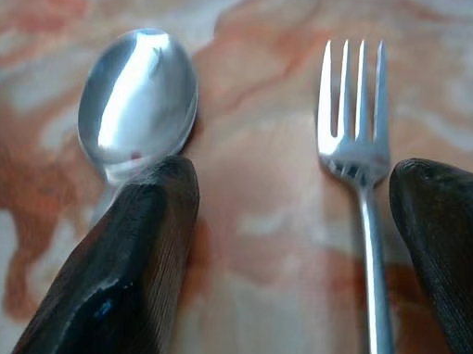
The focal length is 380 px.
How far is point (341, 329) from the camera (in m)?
0.099
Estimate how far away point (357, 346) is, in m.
0.085
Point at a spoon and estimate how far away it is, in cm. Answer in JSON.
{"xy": [135, 95], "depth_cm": 12.5}
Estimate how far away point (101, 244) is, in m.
0.060
